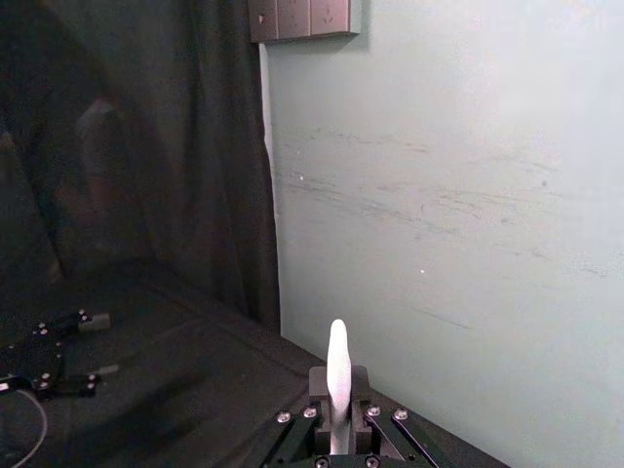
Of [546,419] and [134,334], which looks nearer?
[134,334]

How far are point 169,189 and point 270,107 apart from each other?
31.1 cm

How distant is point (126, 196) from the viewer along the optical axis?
877mm

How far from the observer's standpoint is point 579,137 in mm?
547

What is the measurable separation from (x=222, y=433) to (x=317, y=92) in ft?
2.176

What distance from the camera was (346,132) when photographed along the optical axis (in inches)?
31.52

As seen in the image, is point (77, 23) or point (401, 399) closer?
point (77, 23)

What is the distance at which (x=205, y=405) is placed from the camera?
19.98 inches

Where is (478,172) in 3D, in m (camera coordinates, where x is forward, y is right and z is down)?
(0.652, 0.284, -0.107)

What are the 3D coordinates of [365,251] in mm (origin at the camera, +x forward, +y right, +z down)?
(859, 120, 37)

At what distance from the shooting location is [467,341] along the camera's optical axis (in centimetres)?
75.8

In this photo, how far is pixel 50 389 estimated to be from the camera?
0.397 metres

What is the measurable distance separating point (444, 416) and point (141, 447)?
654 millimetres

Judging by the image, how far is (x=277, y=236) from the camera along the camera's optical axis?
1044 millimetres

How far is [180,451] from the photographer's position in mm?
444

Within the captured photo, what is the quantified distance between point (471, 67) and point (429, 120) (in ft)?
0.347

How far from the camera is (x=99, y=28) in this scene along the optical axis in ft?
2.454

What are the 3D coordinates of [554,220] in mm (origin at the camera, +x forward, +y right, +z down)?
(598, 381, -21)

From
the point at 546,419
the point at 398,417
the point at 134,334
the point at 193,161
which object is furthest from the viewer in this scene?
the point at 193,161

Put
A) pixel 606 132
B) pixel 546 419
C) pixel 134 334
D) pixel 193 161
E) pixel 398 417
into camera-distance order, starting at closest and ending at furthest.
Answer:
pixel 398 417, pixel 606 132, pixel 134 334, pixel 546 419, pixel 193 161

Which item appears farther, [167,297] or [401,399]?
[401,399]

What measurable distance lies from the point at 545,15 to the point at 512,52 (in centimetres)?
5.7

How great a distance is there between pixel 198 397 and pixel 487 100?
623mm
